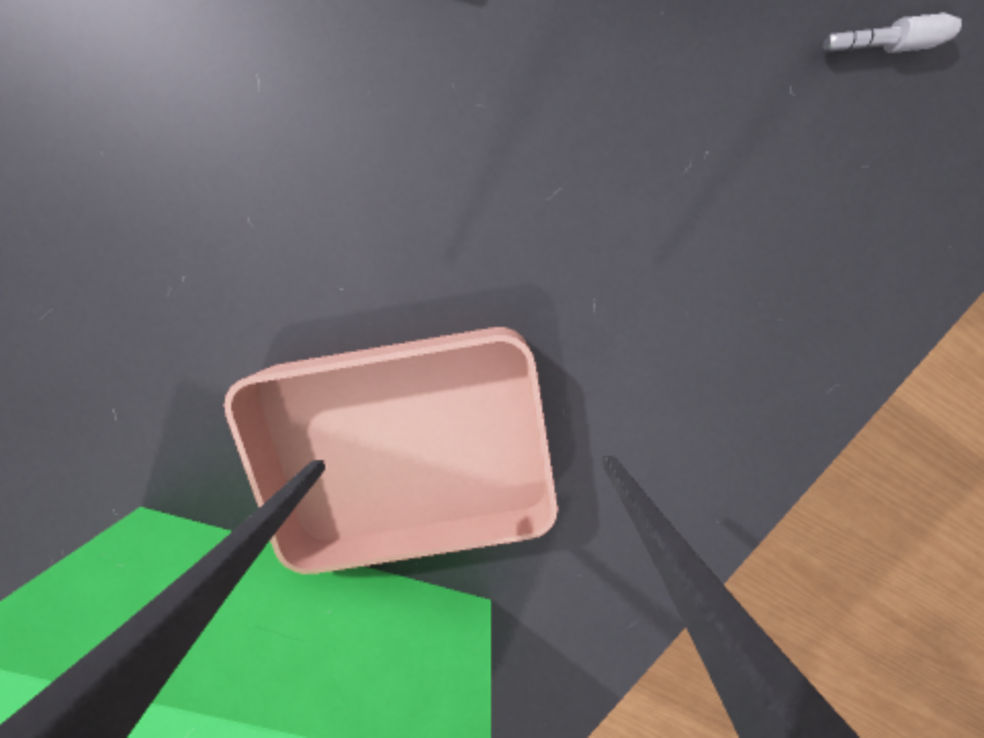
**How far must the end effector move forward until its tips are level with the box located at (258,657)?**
13 millimeters

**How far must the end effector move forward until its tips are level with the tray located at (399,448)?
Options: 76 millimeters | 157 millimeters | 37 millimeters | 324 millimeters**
76 millimeters

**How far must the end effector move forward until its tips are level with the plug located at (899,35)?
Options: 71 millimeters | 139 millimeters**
71 millimeters

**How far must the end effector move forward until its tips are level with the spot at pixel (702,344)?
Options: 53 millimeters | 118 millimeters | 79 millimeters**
79 millimeters

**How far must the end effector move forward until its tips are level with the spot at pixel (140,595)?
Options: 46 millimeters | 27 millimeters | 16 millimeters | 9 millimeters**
27 millimeters

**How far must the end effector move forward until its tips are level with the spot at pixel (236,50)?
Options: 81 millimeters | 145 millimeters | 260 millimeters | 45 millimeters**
81 millimeters

